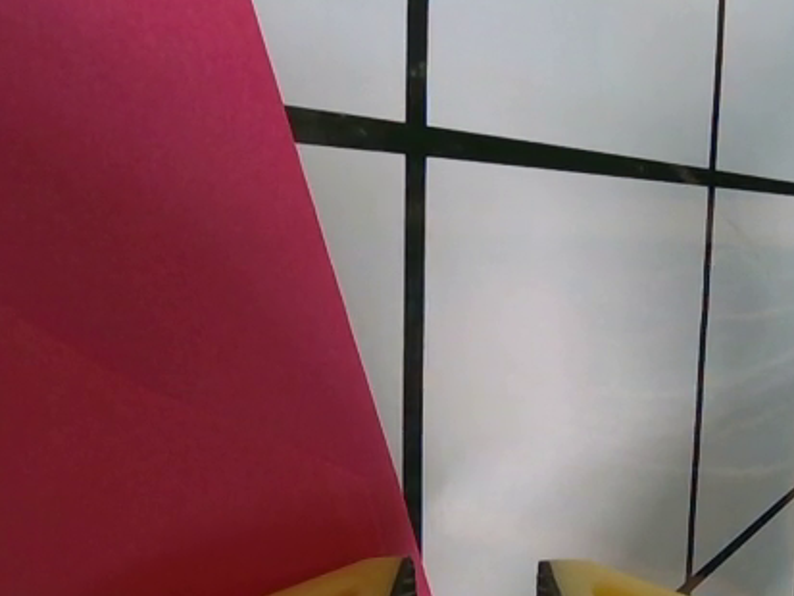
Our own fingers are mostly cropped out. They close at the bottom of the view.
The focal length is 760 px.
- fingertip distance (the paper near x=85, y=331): 5.5 cm
